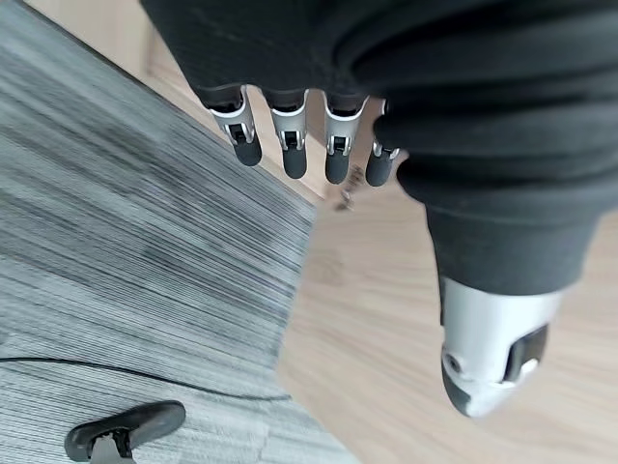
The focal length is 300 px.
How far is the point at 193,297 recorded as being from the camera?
622 millimetres

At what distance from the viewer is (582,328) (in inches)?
10.05

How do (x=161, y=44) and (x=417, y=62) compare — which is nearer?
(x=417, y=62)

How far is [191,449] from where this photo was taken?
632mm

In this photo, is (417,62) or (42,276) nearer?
(417,62)

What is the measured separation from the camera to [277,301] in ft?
2.397

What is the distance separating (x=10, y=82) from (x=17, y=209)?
19.4 cm

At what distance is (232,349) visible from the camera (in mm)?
675

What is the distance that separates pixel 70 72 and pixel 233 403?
0.702m

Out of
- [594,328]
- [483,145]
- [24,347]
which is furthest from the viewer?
[24,347]

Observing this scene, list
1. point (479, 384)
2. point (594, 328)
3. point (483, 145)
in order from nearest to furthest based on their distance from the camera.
point (483, 145)
point (479, 384)
point (594, 328)

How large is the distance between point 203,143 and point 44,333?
432 millimetres

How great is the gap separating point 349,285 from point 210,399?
1.357 feet

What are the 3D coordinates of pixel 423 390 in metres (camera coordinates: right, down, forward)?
(0.130, 0.168, 0.355)

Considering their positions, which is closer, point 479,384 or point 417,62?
point 417,62

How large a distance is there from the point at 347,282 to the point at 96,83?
0.547 m

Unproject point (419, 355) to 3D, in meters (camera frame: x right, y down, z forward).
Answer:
(0.131, 0.133, 0.372)

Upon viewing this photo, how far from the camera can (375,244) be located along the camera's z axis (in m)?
0.486

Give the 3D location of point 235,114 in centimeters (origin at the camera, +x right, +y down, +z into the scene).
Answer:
(-3.4, -5.7, 12.8)

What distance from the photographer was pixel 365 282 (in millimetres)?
482

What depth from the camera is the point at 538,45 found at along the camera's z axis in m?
0.037

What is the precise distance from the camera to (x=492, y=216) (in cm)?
4.9

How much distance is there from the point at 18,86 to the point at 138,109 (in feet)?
0.542
